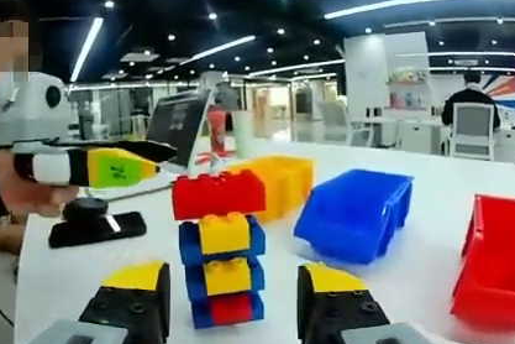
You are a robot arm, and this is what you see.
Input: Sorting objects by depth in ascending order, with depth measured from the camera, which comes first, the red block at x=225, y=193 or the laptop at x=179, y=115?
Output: The red block
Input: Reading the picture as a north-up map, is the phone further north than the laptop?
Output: No
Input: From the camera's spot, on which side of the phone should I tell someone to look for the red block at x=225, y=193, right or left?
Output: Right
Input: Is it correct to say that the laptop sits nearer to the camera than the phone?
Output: No
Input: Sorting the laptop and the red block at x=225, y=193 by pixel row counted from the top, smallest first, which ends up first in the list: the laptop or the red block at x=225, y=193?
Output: The laptop
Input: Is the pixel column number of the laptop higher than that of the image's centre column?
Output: No
